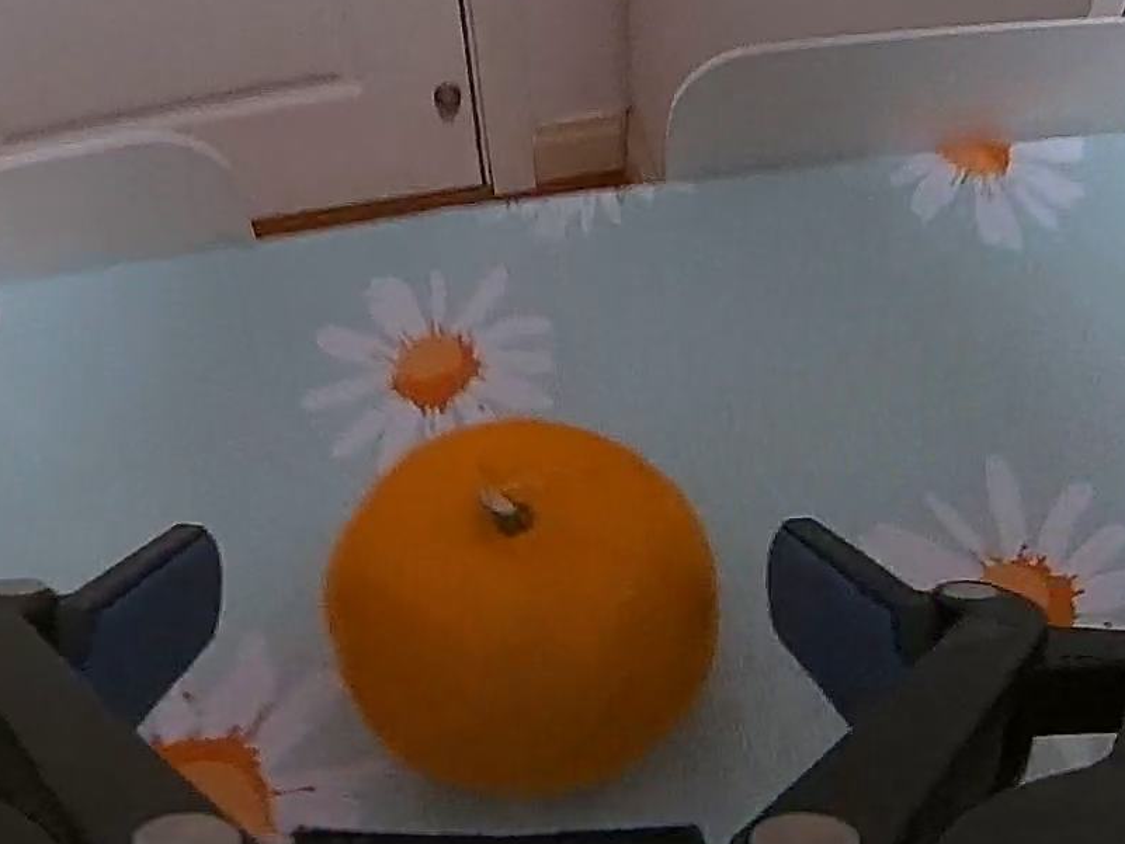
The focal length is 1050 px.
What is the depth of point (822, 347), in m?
0.219
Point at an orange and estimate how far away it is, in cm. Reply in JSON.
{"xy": [520, 594], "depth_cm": 13.8}
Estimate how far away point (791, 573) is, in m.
0.130
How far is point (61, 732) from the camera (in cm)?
7.2
